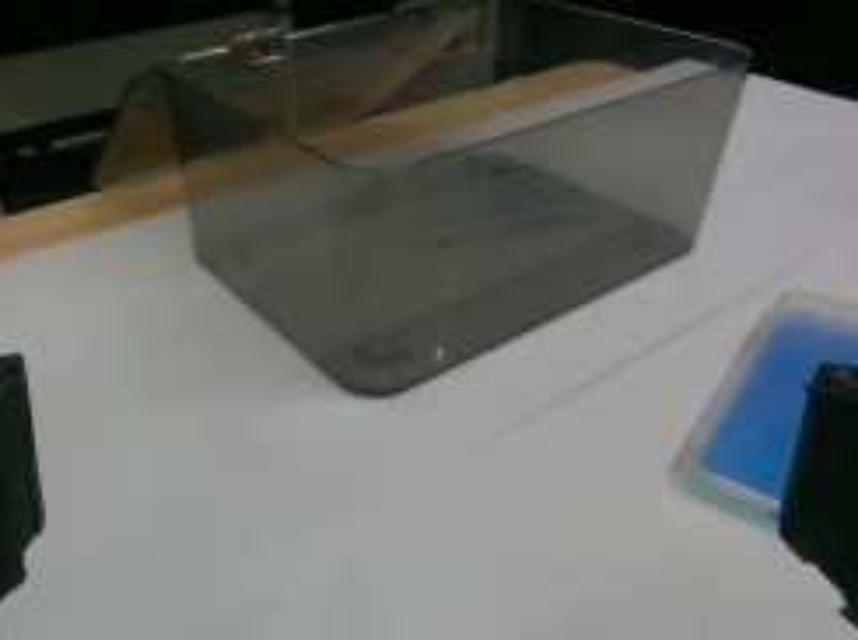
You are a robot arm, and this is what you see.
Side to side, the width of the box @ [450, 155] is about 25.9 cm.
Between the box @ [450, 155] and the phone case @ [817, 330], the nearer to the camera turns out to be the box.
